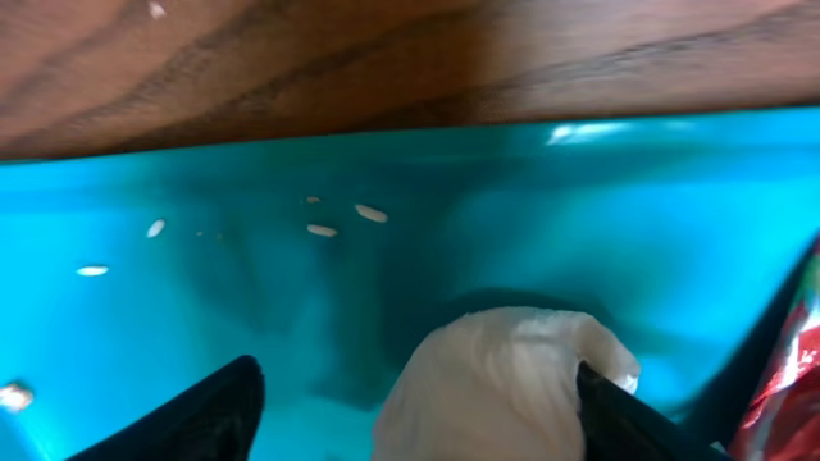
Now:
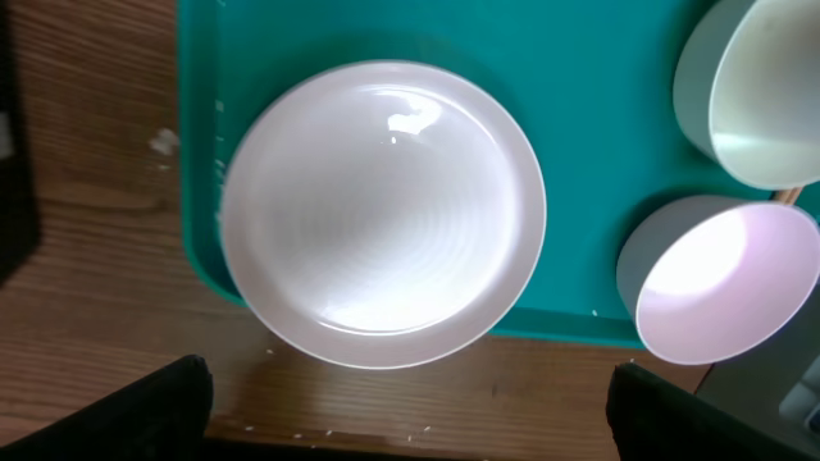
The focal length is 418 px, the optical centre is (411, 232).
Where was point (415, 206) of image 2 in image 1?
out of view
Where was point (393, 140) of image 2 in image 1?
out of view
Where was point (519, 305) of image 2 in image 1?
out of view
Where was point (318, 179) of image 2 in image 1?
out of view
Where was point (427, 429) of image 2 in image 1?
out of view
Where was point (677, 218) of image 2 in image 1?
out of view
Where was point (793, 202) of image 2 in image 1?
out of view
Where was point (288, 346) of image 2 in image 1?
out of view
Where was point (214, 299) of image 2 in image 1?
out of view
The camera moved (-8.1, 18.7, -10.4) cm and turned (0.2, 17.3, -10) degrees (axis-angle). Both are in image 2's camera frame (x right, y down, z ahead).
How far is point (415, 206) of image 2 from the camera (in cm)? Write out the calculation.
Match in image 1: out of view, so can't triangulate
Estimated depth ≈ 25.9 cm
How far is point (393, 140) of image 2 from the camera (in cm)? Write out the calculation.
Match in image 1: out of view, so can't triangulate
Estimated depth ≈ 23.9 cm
